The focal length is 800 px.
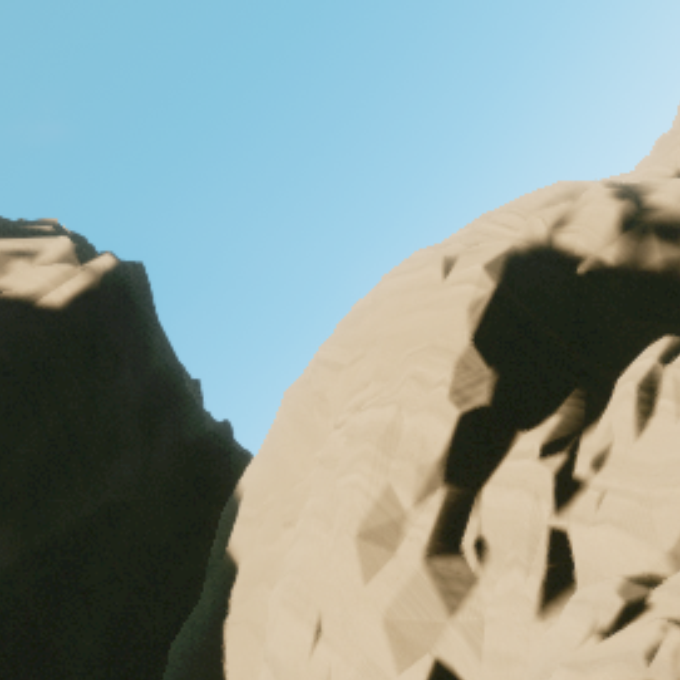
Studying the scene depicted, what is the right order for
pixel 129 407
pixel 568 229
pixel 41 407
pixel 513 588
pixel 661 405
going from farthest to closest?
pixel 129 407, pixel 41 407, pixel 568 229, pixel 661 405, pixel 513 588

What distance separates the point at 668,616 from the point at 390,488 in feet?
18.5

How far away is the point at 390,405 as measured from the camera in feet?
56.3

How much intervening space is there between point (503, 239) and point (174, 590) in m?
16.4

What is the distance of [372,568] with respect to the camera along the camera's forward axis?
15.7m

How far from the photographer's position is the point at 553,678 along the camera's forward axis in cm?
1156

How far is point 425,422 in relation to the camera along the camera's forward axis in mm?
16201

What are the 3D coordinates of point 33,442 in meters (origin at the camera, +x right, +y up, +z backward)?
(-9.87, -3.06, -28.21)

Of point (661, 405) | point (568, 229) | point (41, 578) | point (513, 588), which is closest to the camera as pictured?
point (513, 588)

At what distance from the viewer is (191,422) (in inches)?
1388

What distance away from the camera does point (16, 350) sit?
30.7 meters

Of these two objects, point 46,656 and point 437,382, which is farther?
point 46,656

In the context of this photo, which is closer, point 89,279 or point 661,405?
point 661,405

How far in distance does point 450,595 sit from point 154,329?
24.5 meters

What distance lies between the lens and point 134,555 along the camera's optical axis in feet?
94.9

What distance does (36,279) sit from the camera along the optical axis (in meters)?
34.1

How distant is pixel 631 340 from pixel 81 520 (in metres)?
18.9

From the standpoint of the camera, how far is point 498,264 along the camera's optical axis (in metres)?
19.2

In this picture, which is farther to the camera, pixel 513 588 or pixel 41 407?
pixel 41 407

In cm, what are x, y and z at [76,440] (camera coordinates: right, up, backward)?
(-880, -310, -2914)

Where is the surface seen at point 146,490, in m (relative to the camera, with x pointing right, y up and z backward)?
(-6.89, -5.16, -31.43)

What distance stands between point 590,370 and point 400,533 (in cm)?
534

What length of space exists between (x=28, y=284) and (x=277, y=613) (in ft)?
71.0
